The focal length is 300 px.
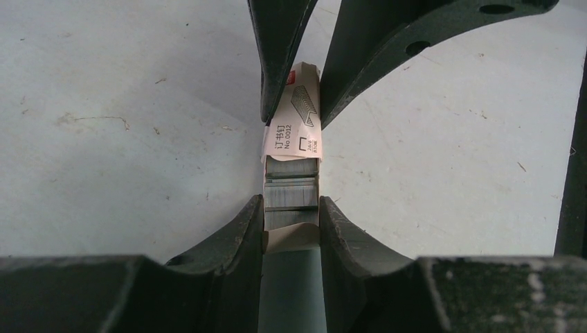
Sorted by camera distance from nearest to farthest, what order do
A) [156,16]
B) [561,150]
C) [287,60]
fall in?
1. [287,60]
2. [561,150]
3. [156,16]

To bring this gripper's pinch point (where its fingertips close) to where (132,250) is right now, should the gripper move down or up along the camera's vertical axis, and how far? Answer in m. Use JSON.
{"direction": "down", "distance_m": 0.021}

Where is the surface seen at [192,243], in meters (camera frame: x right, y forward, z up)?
(-0.049, 0.143, -0.036)

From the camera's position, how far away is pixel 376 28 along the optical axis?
0.108m

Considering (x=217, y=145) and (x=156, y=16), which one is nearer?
(x=217, y=145)

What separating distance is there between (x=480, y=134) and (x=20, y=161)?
0.863 feet

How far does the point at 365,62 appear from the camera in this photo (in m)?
0.115

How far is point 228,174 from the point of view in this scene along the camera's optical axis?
161mm

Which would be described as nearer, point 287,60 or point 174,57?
point 287,60

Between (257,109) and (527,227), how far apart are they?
165 millimetres

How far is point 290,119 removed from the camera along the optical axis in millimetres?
153

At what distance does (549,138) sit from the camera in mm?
189

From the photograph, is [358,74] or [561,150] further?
[561,150]

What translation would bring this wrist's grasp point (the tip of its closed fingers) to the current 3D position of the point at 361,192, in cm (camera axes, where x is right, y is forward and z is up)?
(3.8, 1.2, 0.4)

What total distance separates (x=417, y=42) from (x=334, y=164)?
8.1 centimetres

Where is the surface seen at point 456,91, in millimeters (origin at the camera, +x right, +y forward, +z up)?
(110, 201, 52)

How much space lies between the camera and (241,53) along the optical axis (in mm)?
201

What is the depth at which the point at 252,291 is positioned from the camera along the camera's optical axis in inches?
3.51

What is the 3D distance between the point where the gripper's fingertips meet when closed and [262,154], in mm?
30

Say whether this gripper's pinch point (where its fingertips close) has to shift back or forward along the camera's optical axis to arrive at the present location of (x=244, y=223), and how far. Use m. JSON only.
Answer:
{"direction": "back", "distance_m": 0.044}

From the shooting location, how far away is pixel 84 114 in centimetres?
17.0

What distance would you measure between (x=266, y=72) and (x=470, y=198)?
13.1 cm

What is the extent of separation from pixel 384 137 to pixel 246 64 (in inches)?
3.97

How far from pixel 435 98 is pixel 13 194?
24.5 cm

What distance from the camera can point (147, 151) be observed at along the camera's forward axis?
16.3 centimetres

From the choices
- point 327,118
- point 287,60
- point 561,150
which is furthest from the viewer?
point 561,150

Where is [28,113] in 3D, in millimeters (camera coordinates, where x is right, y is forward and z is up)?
(-152, 168, 31)
